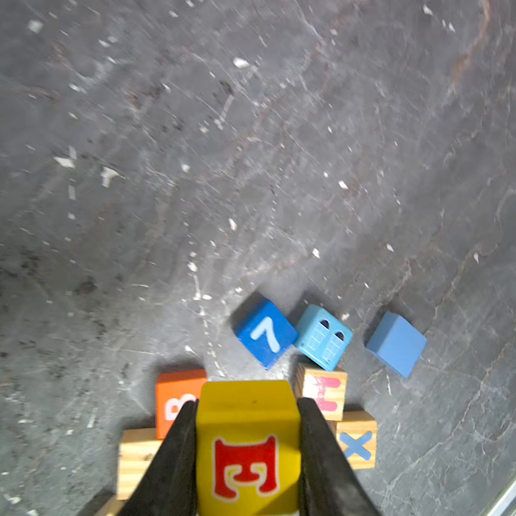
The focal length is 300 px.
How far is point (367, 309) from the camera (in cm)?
21.2
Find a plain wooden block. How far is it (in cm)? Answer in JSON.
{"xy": [140, 444], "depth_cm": 16.5}
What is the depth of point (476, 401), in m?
0.230
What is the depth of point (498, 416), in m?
0.234
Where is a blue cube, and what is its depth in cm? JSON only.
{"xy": [325, 337], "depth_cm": 18.5}
